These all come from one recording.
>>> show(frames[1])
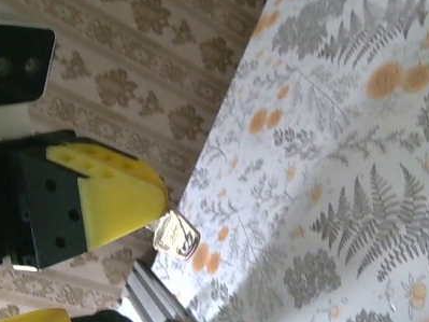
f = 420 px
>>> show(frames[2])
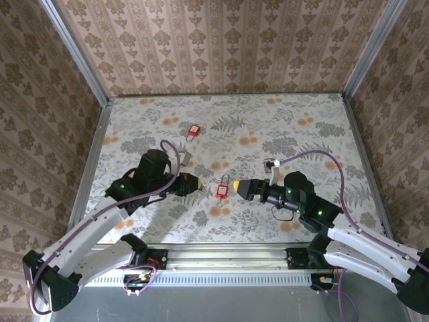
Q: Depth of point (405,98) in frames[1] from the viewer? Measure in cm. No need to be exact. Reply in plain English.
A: Roughly 37 cm from the viewpoint.
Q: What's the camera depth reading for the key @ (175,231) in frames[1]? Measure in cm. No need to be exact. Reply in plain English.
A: The key @ (175,231) in frames[1] sits about 21 cm away.
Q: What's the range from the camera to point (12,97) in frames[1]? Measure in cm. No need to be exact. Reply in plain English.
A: 22 cm or so.
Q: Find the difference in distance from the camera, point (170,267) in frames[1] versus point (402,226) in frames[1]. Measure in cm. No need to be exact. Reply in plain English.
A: 32 cm behind.
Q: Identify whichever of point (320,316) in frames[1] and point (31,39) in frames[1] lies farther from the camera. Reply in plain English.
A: I think point (320,316) in frames[1].
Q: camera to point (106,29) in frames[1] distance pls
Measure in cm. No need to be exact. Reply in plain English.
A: Point (106,29) in frames[1] sits about 72 cm away.
